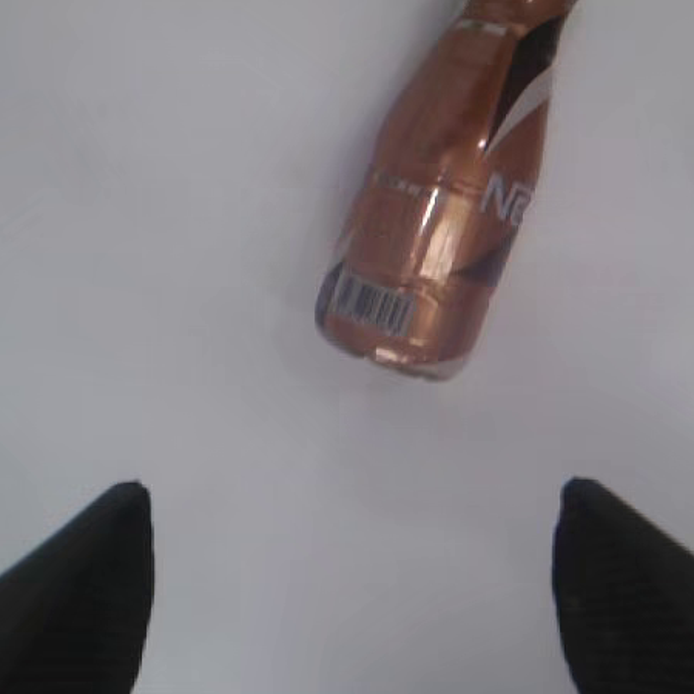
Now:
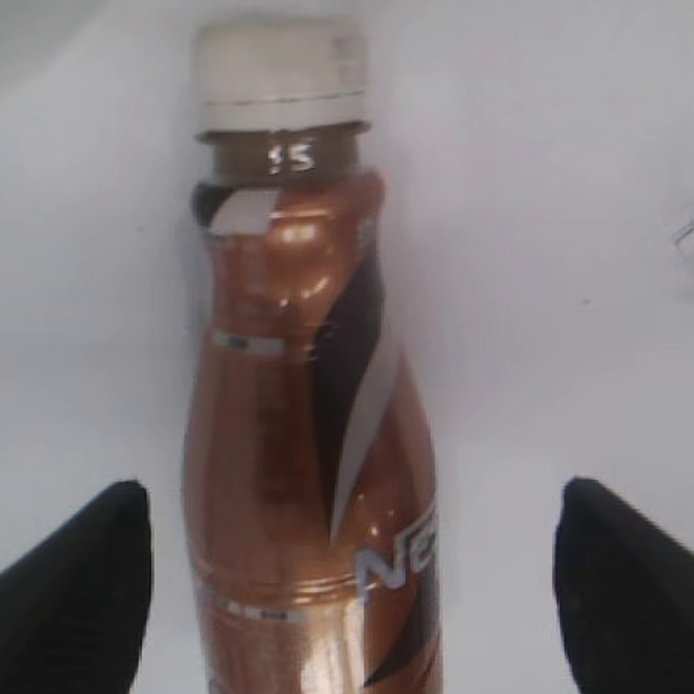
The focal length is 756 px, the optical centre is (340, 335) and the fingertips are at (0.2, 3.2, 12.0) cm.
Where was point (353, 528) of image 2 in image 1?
[498, 157]
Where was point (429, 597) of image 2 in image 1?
[505, 256]
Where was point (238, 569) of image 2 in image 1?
[418, 158]
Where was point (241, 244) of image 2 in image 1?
out of view
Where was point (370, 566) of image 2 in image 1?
[496, 188]
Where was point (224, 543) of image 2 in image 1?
[416, 140]
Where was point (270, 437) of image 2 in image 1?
[478, 78]
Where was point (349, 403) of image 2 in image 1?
[524, 85]
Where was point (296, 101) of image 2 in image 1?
out of view
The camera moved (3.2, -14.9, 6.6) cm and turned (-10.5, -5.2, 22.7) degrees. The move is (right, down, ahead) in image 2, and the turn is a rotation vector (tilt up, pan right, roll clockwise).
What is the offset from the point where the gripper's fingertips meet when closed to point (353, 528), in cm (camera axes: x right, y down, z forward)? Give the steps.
Same point in image 1: (498, 157)
Lens distortion: small
With the camera's turn undone = (498, 157) rotated by (10.5, 5.2, -22.7) degrees = (465, -67)
Parallax in y = -67 - 528 = -595 px
Pixels from centre = -67 - 335 = -402 px
Depth = (focal length * move down - pixels from centre * move ahead) / parallax = (756 * (-14.9) - (-402) * 6.6) / (-595) = (-11264.4 - (-2653.2)) / (-595) = -8611.2 / (-595) = 14.5 cm
Right of the camera = (x - centre x) * depth / focal length = (353 - 340) * 14.5 / 756 = 0.2 cm
Down from the camera = (y - centre y) * depth / focal length = (528 - 335) * 14.5 / 756 = 3.7 cm
From the fingertips = (right, down, depth) - fingertips = (0.2, 3.7, 14.5) - (0.2, 3.2, 12.0) = (0.0, 0.5, 2.5) cm
Would closing now pinch that exact spot? no
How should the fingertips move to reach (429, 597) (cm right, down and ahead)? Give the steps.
Same point in image 1: (505, 256)
Lens distortion: small
With the camera's turn undone = (505, 256) rotated by (10.5, 5.2, -22.7) degrees = (511, 35)
Parallax in y = 35 - 597 = -562 px
Pixels from centre = 35 - 335 = -300 px
Depth = (focal length * move down - pixels from centre * move ahead) / parallax = (756 * (-14.9) - (-300) * 6.6) / (-562) = (-11264.4 - (-1980)) / (-562) = -9284.4 / (-562) = 16.5 cm
Right of the camera = (x - centre x) * depth / focal length = (429 - 340) * 16.5 / 756 = 1.9 cm
Down from the camera = (y - centre y) * depth / focal length = (597 - 335) * 16.5 / 756 = 5.7 cm
From the fingertips = (right, down, depth) - fingertips = (1.9, 5.7, 16.5) - (0.2, 3.2, 12.0) = (1.7, 2.5, 4.5) cm
Would closing now pinch that exact spot? no
